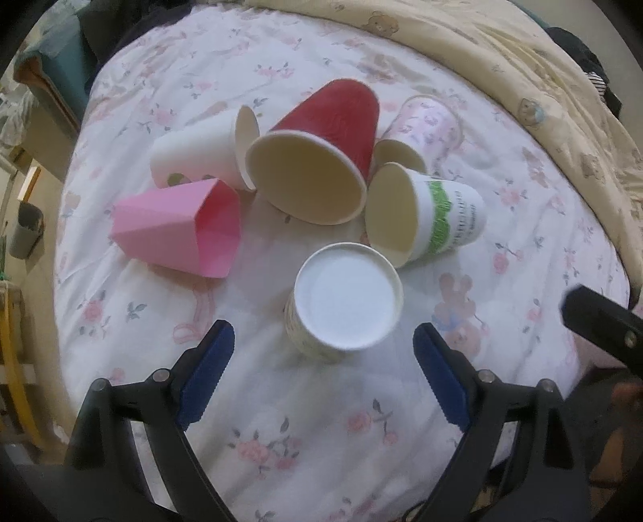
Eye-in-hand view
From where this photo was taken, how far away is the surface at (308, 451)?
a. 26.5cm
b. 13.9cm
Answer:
b
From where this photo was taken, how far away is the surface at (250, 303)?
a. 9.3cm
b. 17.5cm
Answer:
b
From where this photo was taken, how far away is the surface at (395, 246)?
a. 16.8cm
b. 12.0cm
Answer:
a
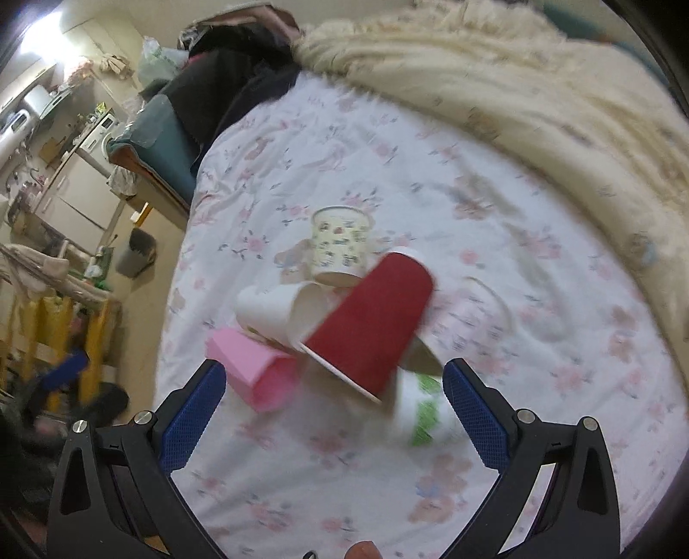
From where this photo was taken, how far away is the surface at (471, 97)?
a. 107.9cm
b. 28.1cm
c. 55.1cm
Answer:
b
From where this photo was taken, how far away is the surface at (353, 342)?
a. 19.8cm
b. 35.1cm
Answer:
a
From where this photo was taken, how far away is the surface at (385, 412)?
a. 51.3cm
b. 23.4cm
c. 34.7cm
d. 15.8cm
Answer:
b
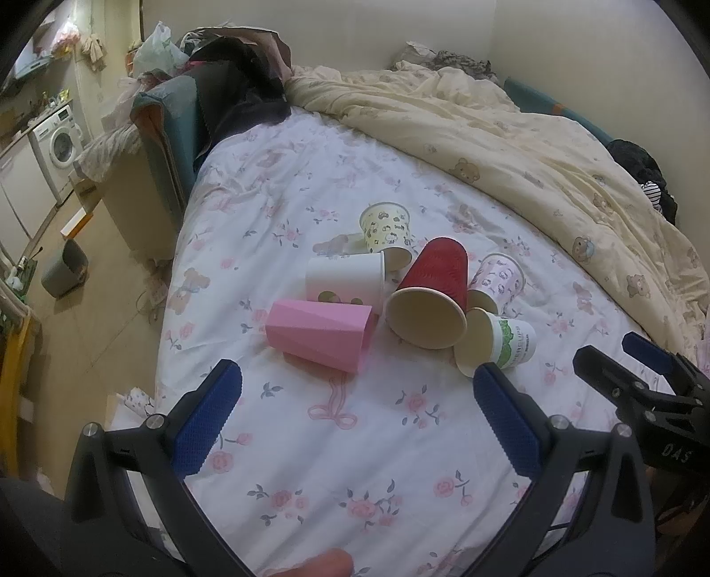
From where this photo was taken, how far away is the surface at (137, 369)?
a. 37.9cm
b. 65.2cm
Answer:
b
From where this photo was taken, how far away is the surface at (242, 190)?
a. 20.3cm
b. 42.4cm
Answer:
b
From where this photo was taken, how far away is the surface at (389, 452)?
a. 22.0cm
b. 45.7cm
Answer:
a
